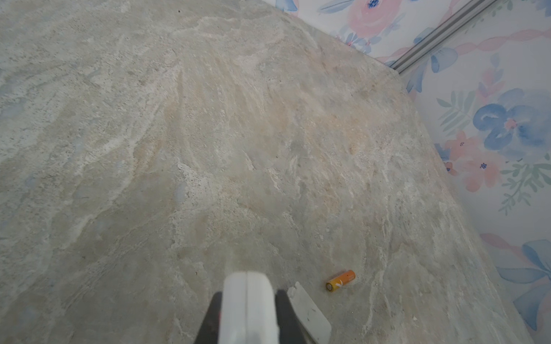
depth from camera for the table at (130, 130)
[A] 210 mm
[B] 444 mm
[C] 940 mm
[A]
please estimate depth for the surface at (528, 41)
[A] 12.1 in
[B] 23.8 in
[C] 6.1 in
[B]
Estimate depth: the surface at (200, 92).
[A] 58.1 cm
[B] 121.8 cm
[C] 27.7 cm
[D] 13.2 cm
[C]
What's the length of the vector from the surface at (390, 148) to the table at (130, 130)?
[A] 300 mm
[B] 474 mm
[B]
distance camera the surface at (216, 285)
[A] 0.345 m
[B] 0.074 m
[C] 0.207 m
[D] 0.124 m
[C]
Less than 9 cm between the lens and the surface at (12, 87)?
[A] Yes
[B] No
[B]
